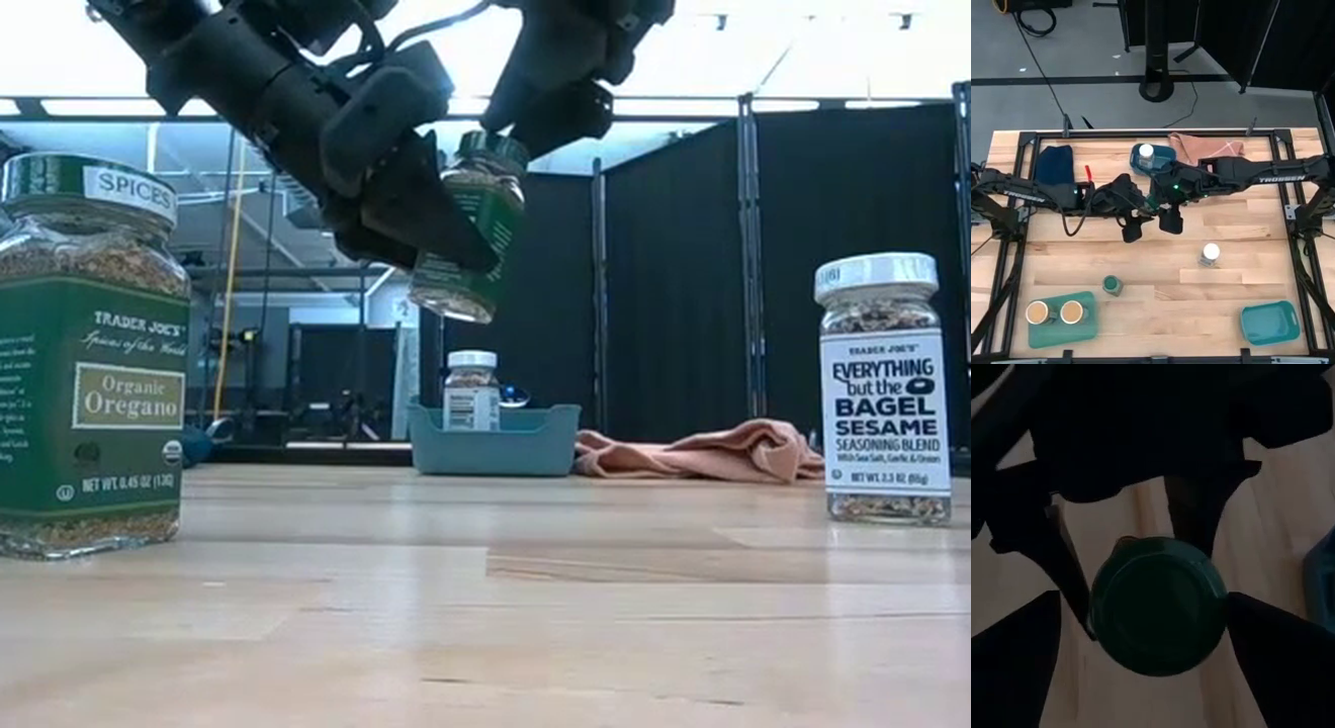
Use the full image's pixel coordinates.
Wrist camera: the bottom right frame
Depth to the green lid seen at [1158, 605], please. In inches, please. 4.2
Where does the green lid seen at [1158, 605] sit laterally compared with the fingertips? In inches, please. 0.1 right
